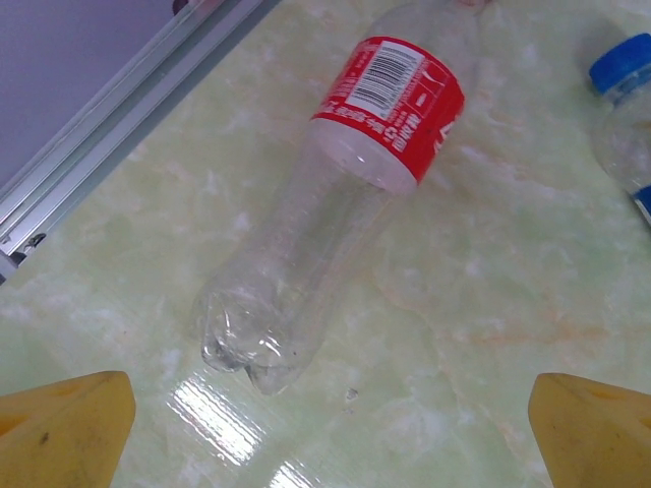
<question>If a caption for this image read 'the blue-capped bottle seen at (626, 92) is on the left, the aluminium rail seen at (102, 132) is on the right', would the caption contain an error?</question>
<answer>yes</answer>
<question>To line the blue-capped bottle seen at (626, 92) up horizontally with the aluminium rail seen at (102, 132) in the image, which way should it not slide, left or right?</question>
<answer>right</answer>
